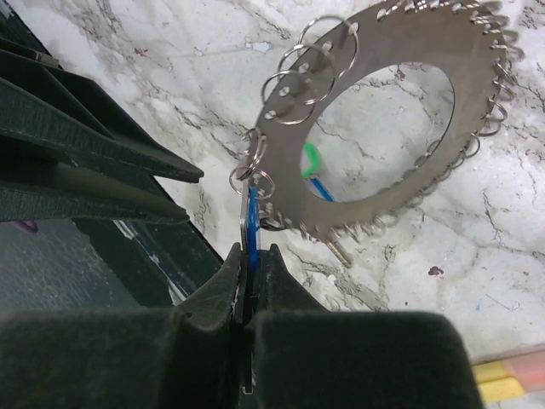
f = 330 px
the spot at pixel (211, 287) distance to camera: 93 millimetres
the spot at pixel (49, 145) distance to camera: 115 millimetres
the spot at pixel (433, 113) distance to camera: 209 millimetres
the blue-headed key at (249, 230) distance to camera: 125 millimetres
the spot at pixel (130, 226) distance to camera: 338 millimetres
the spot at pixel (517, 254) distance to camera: 213 millimetres
